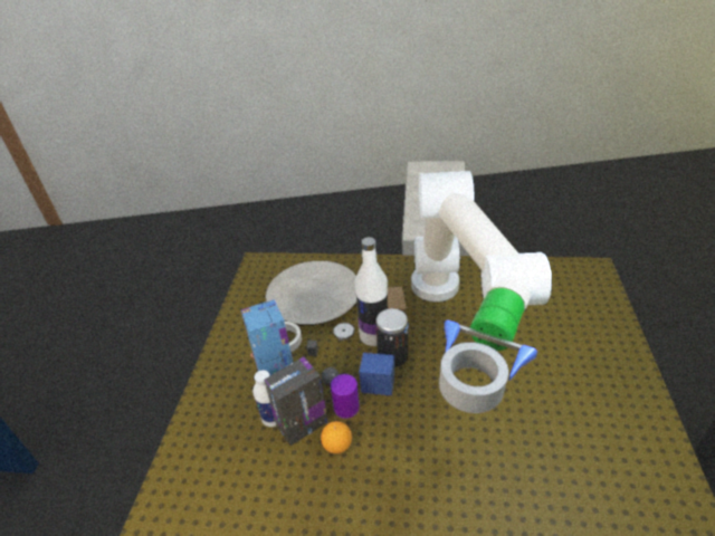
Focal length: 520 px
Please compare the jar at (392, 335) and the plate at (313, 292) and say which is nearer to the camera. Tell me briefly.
That would be the jar.

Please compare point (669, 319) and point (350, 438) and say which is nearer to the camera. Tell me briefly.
That would be point (350, 438).

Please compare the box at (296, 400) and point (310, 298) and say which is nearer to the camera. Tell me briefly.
That would be the box at (296, 400).

